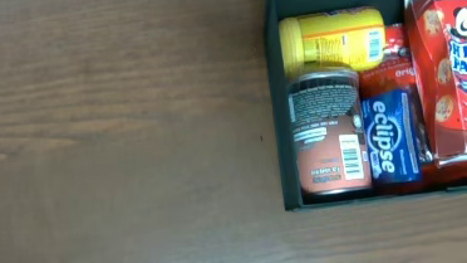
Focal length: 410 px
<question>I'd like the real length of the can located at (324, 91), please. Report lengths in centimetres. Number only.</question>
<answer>10.2</answer>
